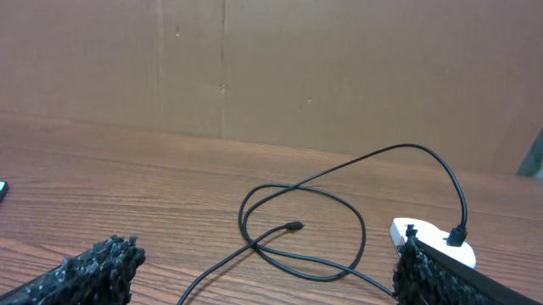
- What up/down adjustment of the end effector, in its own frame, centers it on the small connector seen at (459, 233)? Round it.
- 12 centimetres down
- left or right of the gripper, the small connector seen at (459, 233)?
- right
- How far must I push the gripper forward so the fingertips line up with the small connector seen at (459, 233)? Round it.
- 15 centimetres
